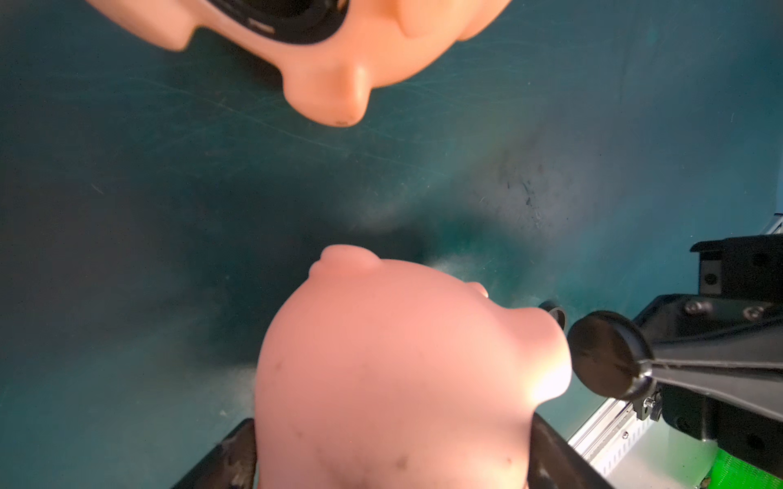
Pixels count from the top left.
<question>vertical offset, wrist-cam image, gripper line to the peach piggy bank at column 406, row 377
[cm] Number only. Positive means down.</question>
<answer>-2.9</answer>
<question>Which way is the peach piggy bank at column 406, row 377 from the fingertips, left or right, and how far? [cm] Number only. Count left as positive.</question>
<answer>-0.5</answer>
